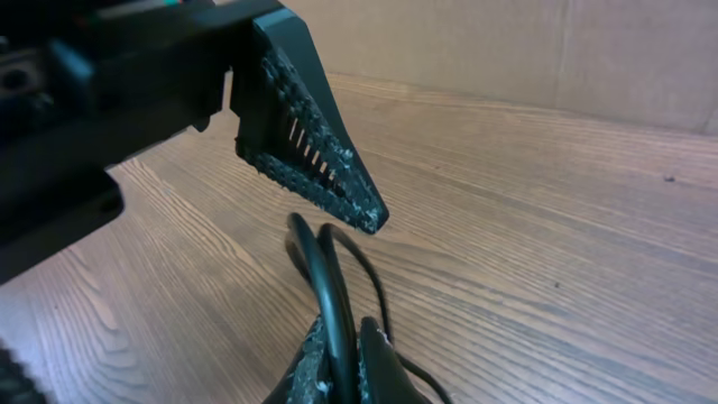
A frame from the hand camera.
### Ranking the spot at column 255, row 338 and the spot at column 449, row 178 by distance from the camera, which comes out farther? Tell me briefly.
That would be the spot at column 449, row 178.

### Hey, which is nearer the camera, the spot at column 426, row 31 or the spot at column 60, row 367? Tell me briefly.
The spot at column 60, row 367 is closer.

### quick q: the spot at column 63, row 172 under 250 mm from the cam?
yep

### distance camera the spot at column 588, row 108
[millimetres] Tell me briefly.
I'd estimate 436 mm.

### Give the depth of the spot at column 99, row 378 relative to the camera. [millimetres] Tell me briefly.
I'd say 386 mm.

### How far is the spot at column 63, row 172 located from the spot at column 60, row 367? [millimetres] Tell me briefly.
I'd say 438 mm.

